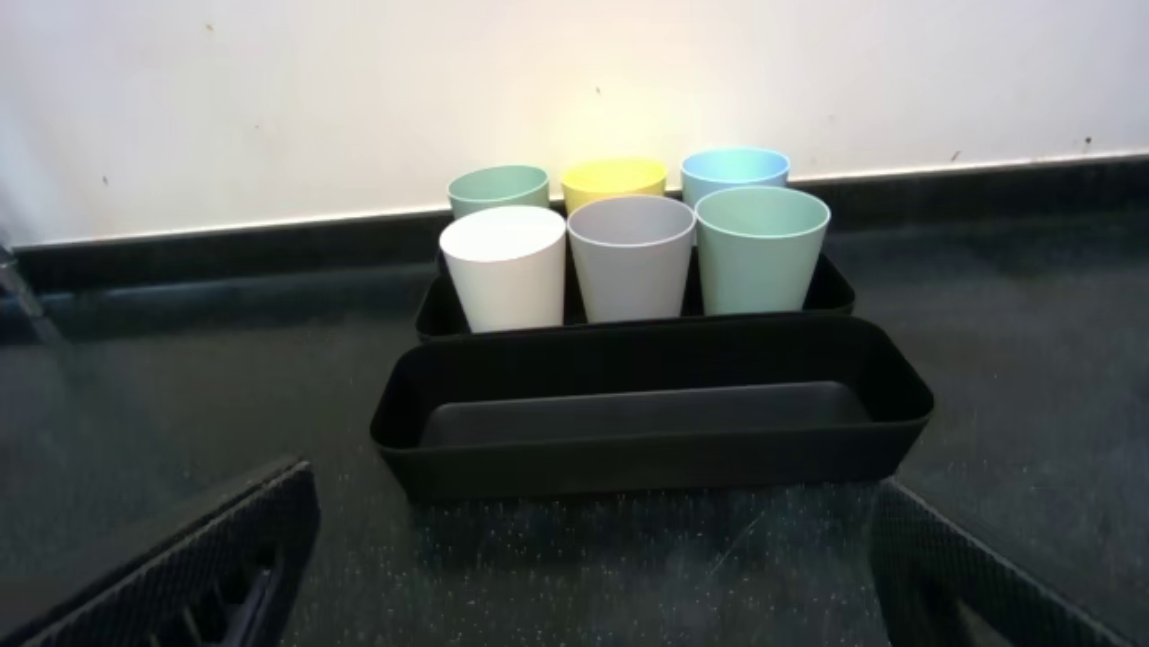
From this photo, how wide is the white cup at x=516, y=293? about 6.5 centimetres
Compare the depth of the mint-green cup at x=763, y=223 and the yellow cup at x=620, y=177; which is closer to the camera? the mint-green cup
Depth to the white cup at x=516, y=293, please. about 33.3 centimetres
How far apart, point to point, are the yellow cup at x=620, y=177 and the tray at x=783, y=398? about 22.1 centimetres
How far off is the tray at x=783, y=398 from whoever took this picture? about 33.4 centimetres
